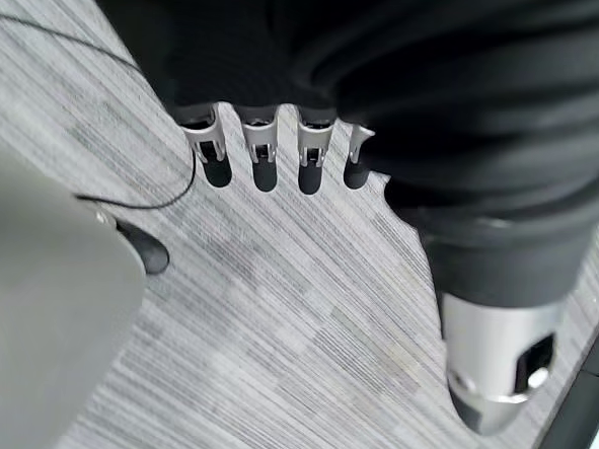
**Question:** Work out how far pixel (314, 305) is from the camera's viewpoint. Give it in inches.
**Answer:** 27.8

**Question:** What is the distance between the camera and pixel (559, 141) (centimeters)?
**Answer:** 4.7

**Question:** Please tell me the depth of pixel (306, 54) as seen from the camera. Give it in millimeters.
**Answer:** 71

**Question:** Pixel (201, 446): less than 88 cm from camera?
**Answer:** Yep.

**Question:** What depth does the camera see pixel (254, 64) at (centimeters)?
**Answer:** 8.4

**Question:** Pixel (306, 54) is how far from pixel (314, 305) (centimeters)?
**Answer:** 67.4

